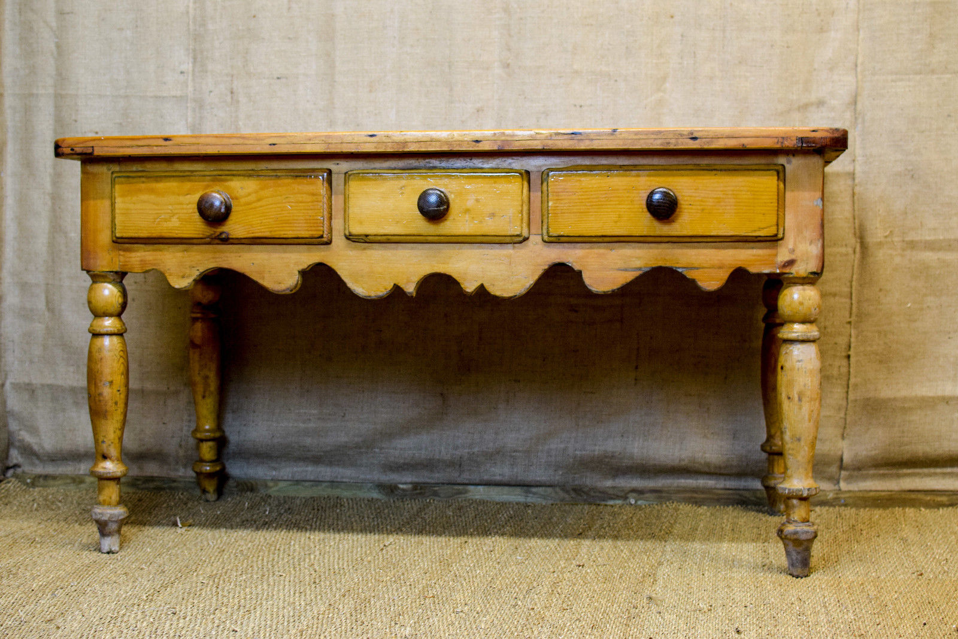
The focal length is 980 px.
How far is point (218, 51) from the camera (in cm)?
227.9
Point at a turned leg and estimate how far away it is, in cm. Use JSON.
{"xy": [800, 417], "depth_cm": 167.7}
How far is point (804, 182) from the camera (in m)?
1.66
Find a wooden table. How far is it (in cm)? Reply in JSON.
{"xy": [458, 238], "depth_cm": 170.9}
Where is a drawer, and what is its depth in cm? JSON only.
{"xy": [676, 217], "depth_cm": 167.5}
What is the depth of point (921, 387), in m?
2.15
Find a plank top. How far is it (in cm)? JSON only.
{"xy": [450, 145], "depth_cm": 168.9}
